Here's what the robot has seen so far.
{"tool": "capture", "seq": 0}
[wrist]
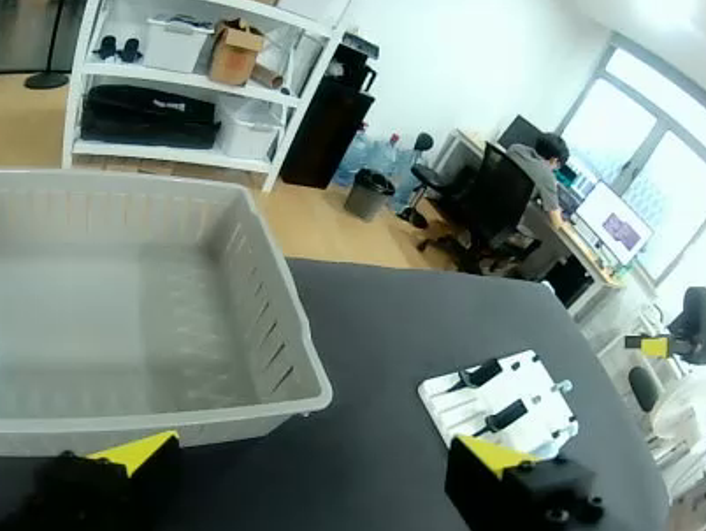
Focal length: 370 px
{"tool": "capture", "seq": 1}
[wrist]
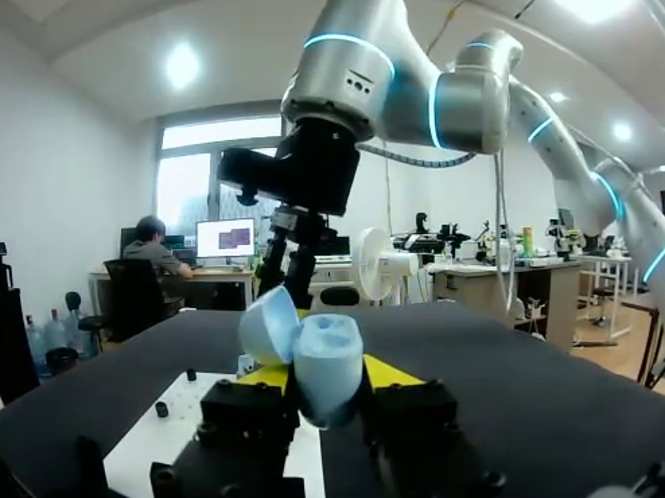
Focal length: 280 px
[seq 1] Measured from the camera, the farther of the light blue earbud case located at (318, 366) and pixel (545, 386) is pixel (545, 386).
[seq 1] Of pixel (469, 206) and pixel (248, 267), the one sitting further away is pixel (469, 206).
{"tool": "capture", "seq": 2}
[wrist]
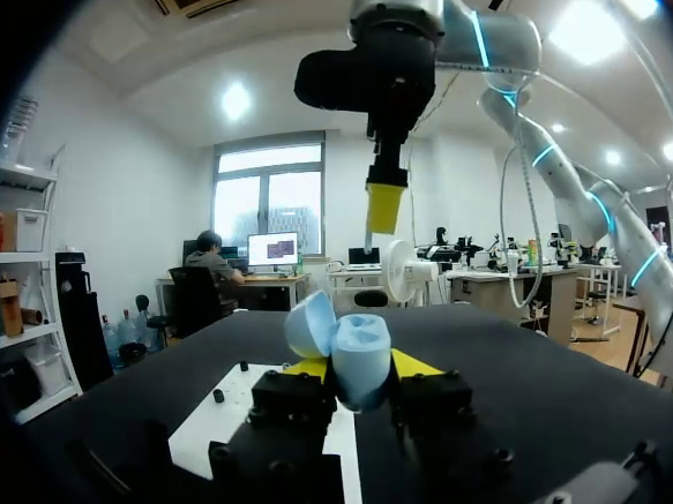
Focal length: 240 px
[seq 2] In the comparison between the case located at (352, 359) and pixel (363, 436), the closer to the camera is the case located at (352, 359).
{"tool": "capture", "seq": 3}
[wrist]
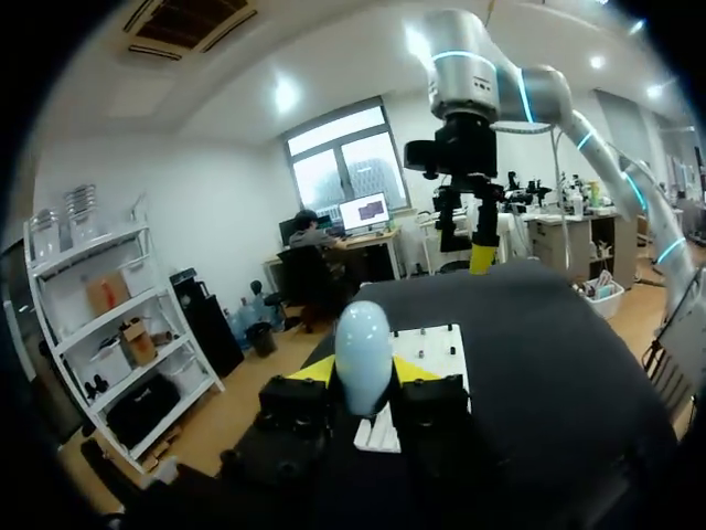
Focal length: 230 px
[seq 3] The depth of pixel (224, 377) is 65 inches.
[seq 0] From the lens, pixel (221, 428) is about 8 inches away.
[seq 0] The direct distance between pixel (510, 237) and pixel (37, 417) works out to 88 inches.
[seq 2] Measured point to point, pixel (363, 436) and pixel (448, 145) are 122 inches apart.
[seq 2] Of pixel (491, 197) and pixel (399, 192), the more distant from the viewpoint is pixel (491, 197).
